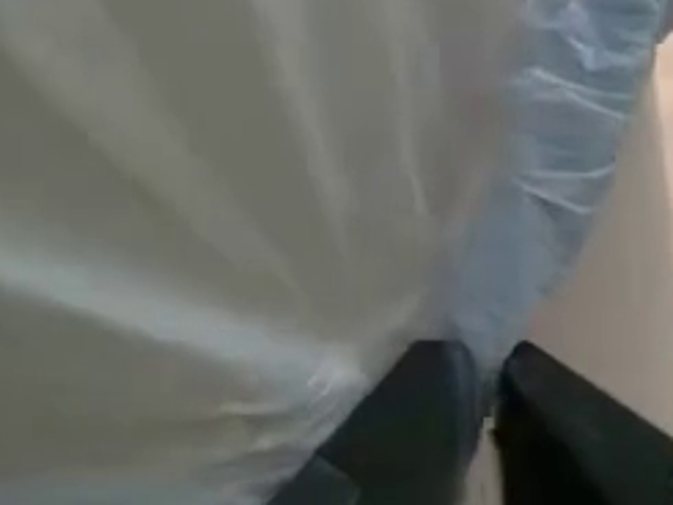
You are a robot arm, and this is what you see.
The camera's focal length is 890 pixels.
How much distance separates the camera from pixel (613,484)?
Answer: 6.8 centimeters
How far is pixel (429,432) from pixel (633,443)?
Answer: 1.8 centimeters
Depth reading at pixel (633,443)?
Answer: 7.5 centimeters
Range to pixel (561,443)?
Answer: 7.5 centimeters
I'd like the distance from the camera to pixel (429,432).
Answer: 7.9 centimeters
Check: pixel (394,462) nearer than 20 centimeters to camera? Return a boolean.
Answer: true
What's the depth of pixel (424,429) in this frame?
Answer: 7.9 centimeters
